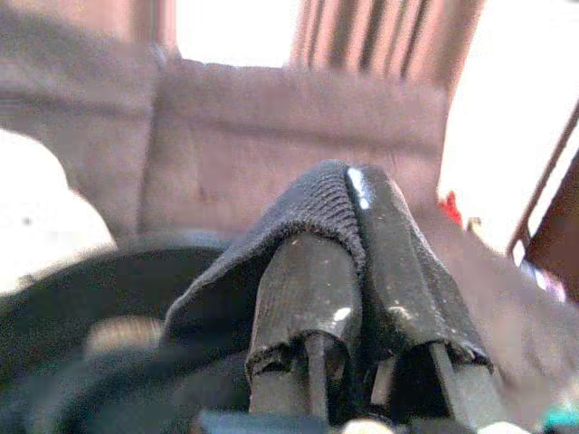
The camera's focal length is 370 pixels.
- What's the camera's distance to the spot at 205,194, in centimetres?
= 96.0
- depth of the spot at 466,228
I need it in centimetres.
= 101.4
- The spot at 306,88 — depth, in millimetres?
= 1010
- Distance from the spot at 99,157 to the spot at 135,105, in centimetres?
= 16.3
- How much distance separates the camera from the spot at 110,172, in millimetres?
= 926
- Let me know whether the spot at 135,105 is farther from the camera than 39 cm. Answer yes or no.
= Yes.
